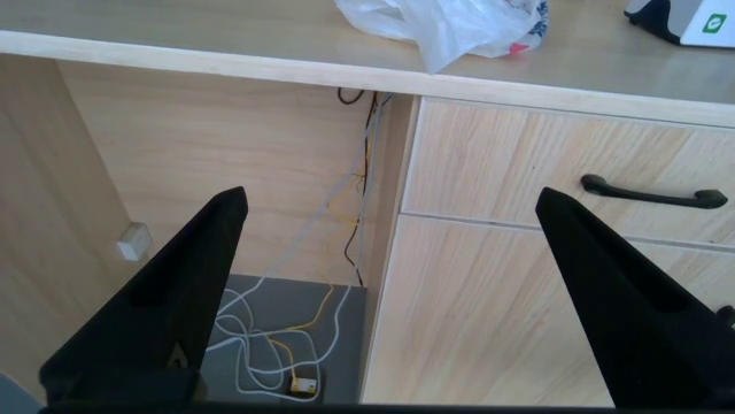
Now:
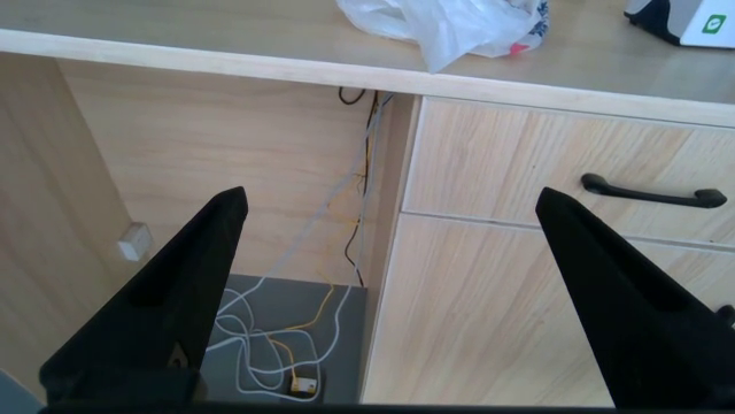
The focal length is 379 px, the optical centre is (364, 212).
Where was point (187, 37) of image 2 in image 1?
[185, 37]
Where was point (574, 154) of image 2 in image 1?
[574, 155]
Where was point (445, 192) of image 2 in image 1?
[444, 193]
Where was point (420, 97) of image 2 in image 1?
[419, 97]
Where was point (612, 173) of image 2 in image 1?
[612, 173]
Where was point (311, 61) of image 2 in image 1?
[310, 62]
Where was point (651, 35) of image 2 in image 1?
[652, 34]
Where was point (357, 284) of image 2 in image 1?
[357, 284]
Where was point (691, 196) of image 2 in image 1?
[692, 196]
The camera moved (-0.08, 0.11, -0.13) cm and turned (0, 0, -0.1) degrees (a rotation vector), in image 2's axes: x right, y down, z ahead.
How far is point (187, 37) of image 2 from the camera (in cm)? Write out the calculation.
In image 1: (185, 37)
Lens distortion: small
With the camera's turn undone = (185, 37) rotated by (0, 0, 0.1) degrees = (185, 37)
Parallax in x = 185 - 187 = -2 px, too small to triangulate
Estimated depth ≈ 30.2 cm
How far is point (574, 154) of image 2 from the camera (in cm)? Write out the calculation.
In image 1: (574, 155)
Lens distortion: small
With the camera's turn undone = (574, 155) rotated by (0, 0, 0.1) degrees = (574, 155)
Parallax in y = 155 - 154 = 1 px, too small to triangulate
Estimated depth ≈ 32.3 cm
